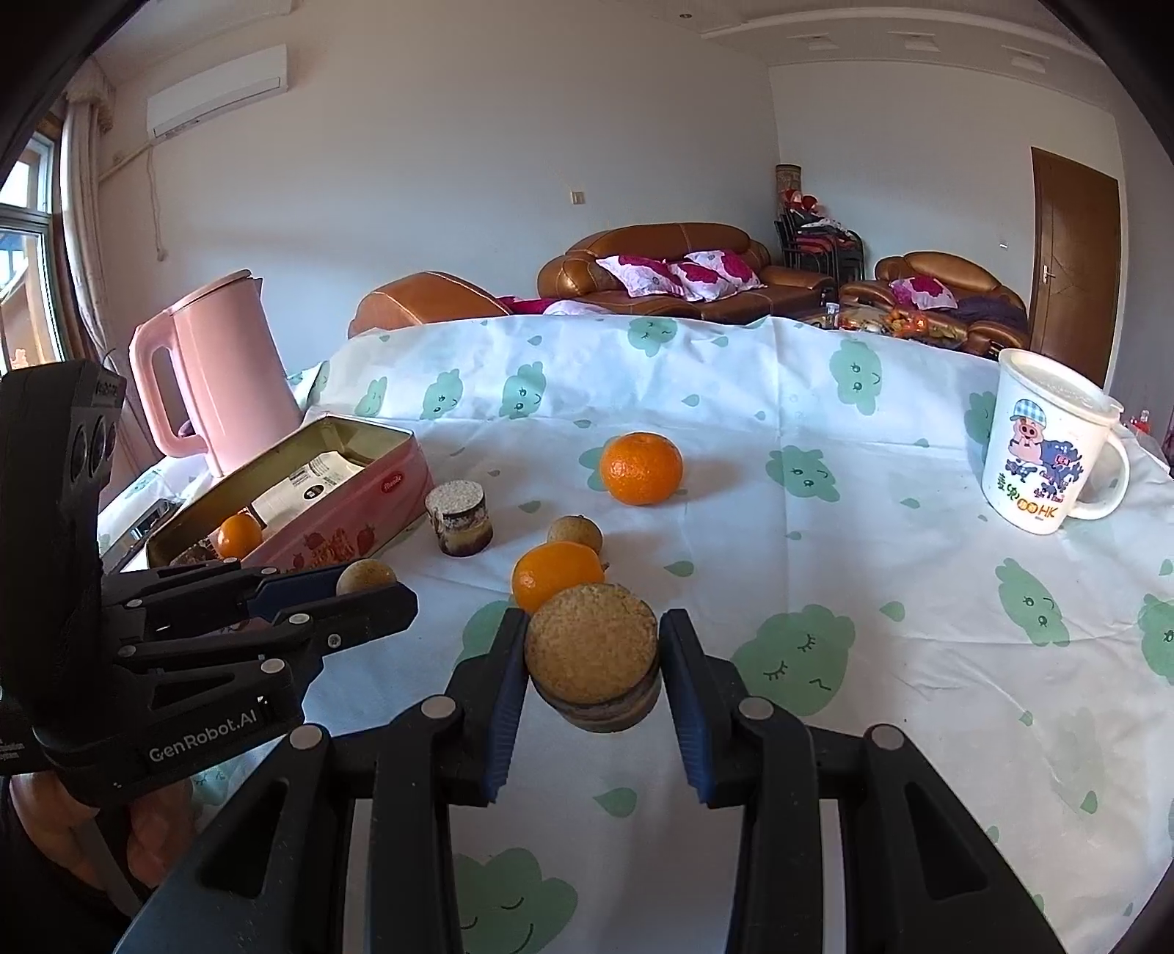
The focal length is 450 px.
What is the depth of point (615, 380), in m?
0.37
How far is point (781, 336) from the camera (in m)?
0.33
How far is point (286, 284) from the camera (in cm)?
168.2
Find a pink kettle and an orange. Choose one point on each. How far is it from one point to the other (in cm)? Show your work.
Pink kettle: pixel (238, 398), depth ~ 36.6 cm
Orange: pixel (642, 468), depth ~ 24.1 cm
Gap in the image plane ~ 42.1 cm
Depth gap = 36.6 - 24.1 = 12.5 cm
Total distance = sqrt(gap in the image plane**2 + depth gap**2) = sqrt(42.1**2 + 12.5**2) = 43.9 cm
